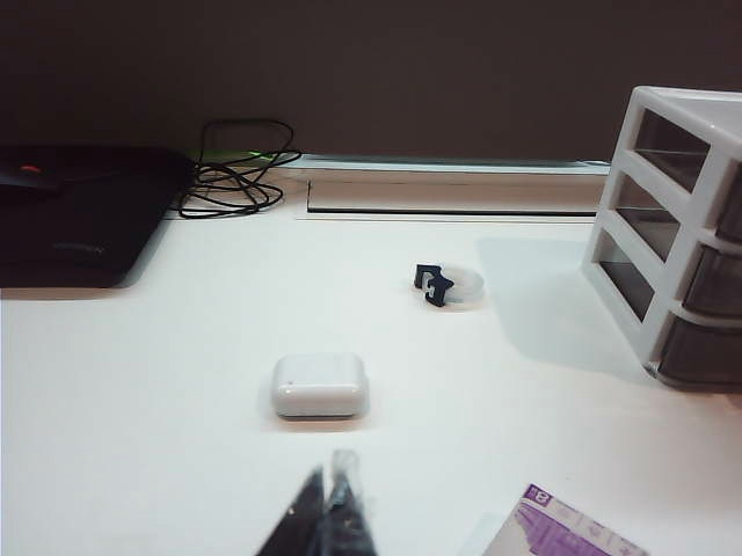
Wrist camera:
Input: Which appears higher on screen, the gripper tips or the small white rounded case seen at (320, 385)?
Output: the small white rounded case seen at (320, 385)
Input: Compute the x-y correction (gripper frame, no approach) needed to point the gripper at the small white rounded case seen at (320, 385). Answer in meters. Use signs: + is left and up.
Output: 0.027, -0.122
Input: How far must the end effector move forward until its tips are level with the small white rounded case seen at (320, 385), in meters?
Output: 0.172
